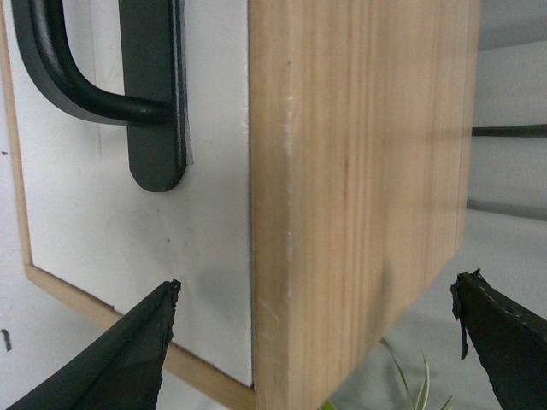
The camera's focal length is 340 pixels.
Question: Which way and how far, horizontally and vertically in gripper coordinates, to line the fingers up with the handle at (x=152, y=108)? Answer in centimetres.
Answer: Move the gripper 4.2 cm left and 4.7 cm up.

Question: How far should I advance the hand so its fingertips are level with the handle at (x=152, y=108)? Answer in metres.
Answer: 0.020 m more.

